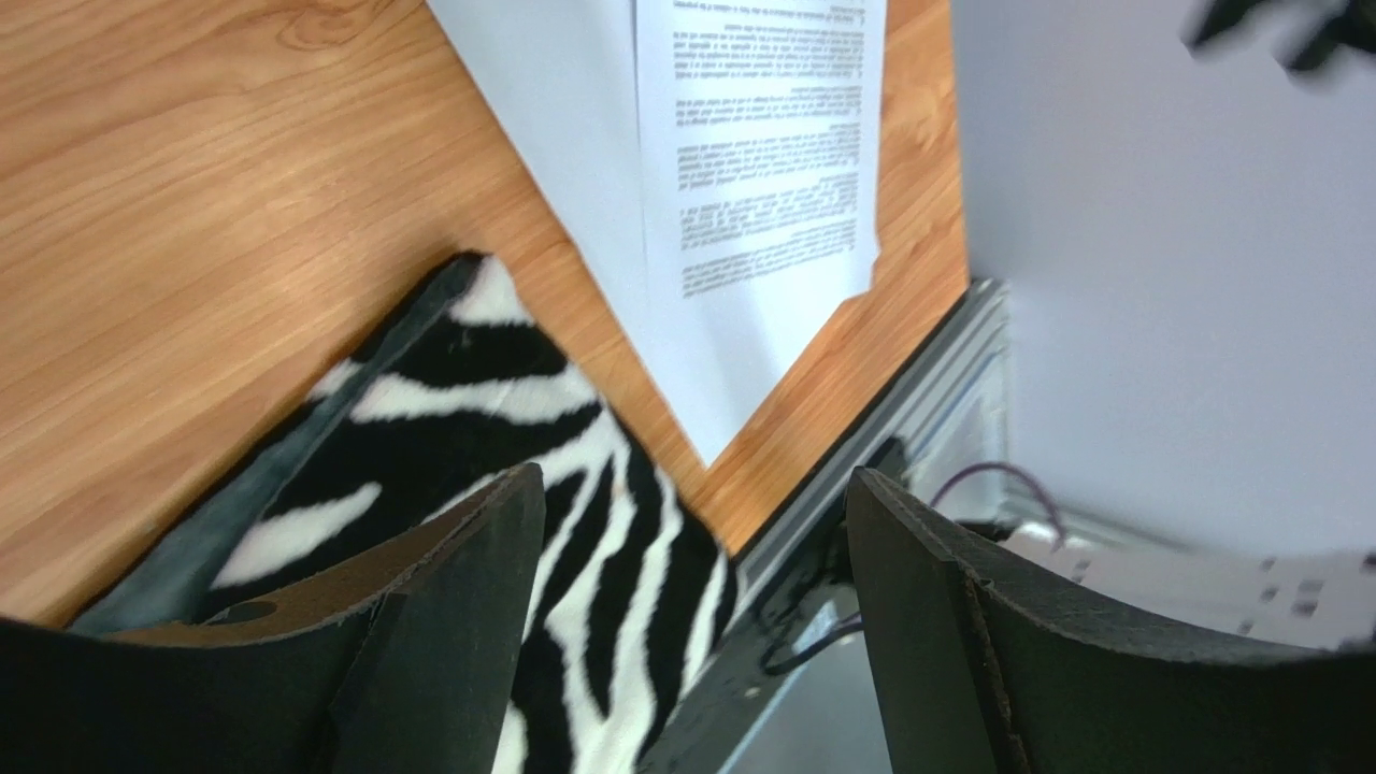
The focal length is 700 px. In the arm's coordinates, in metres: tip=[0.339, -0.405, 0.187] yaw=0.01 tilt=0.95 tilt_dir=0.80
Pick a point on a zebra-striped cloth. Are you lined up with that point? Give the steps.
Zebra-striped cloth: pixel (456, 401)
Where the gripper would land if lowered straight down: (421, 371)
Error right in the image: about 0.012 m
Error up in the image: about -0.013 m
Image right, in the arm's axes = (cos(yaw), sin(yaw)) = (cos(0.01), sin(0.01)) = (1.000, 0.010)
Image up, in the arm's axes = (-sin(yaw), cos(yaw)) = (-0.010, 1.000)
Move = error right * image right + error up * image up = 0.012 * (1.000, 0.010) + (-0.013) * (-0.010, 1.000) = (0.012, -0.013) m
Target = tip + move = (0.339, -0.405) + (0.012, -0.013) = (0.351, -0.418) m
Length of the move = sqrt(0.012^2 + (-0.013)^2) = 0.018 m
Lined up (within 0.02 m)? 0.018 < 0.02, so yes
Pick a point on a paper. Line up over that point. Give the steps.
Paper: pixel (728, 281)
Where the gripper would land if lowered straight down: (421, 371)
Error right in the image: about 0.192 m
Error up in the image: about 0.016 m
Image right, in the arm's axes = (cos(yaw), sin(yaw)) = (cos(0.01), sin(0.01)) = (1.000, 0.010)
Image up, in the arm's axes = (-sin(yaw), cos(yaw)) = (-0.010, 1.000)
Move = error right * image right + error up * image up = 0.192 * (1.000, 0.010) + 0.016 * (-0.010, 1.000) = (0.192, 0.018) m
Target = tip + move = (0.339, -0.405) + (0.192, 0.018) = (0.531, -0.387) m
Length of the move = sqrt(0.192^2 + 0.018^2) = 0.193 m
Lined up before the move (within 0.02 m)? 0.193 >= 0.02, so no
